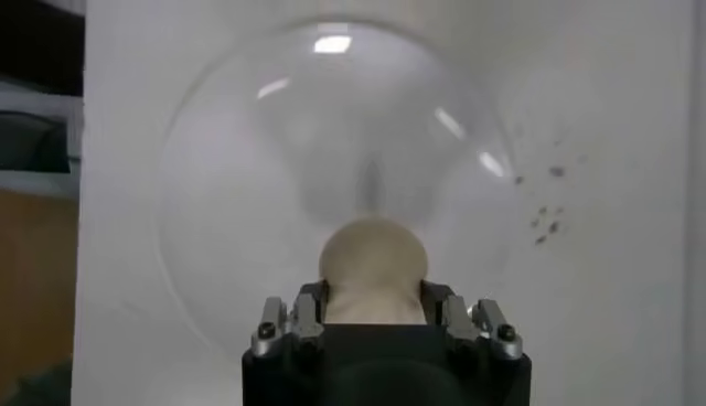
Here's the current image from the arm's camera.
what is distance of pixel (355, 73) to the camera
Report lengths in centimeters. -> 31.7 cm, roughly.
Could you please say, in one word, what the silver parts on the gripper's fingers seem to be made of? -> Metal
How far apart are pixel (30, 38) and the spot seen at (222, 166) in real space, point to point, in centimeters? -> Straight line: 64.0 cm.
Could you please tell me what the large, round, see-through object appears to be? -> It appears to be a clear lid.
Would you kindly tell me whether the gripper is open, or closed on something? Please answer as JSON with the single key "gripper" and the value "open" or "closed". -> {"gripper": "closed"}
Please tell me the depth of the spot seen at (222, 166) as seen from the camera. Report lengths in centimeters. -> Roughly 31.6 cm.
